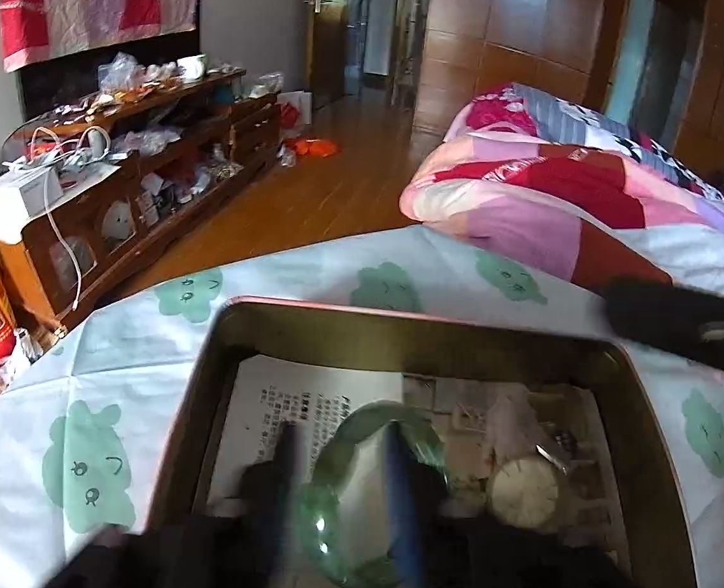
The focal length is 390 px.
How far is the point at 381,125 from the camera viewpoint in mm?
2841

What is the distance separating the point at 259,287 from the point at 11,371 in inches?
41.48

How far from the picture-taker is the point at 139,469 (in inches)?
5.32

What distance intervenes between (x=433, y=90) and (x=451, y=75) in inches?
7.37

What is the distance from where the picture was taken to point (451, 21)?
2229 millimetres

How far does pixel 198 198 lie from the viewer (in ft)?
4.451

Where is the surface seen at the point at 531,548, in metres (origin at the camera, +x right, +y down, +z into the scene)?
(0.036, 0.051, 0.063)

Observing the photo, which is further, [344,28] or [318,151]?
[344,28]

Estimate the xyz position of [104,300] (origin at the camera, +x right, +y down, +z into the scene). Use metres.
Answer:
(-0.778, 0.003, 1.004)

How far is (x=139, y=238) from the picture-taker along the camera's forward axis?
3.651 feet

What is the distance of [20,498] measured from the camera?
0.104m

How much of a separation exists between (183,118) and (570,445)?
157.9cm

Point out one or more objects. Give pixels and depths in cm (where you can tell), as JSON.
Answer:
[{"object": "shallow metal tin", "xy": [652, 440], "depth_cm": 13.2}, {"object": "cluttered wooden cabinet", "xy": [155, 174], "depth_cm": 117.2}, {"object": "green bangle", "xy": [333, 530]}]

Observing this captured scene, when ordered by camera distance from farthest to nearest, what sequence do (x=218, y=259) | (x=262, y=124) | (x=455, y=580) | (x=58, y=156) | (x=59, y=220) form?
1. (x=262, y=124)
2. (x=218, y=259)
3. (x=58, y=156)
4. (x=59, y=220)
5. (x=455, y=580)

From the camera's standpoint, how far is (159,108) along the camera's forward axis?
1.210m

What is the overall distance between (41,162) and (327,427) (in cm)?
114.3

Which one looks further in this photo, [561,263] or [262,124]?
[262,124]

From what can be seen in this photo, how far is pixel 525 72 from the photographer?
2.272 metres
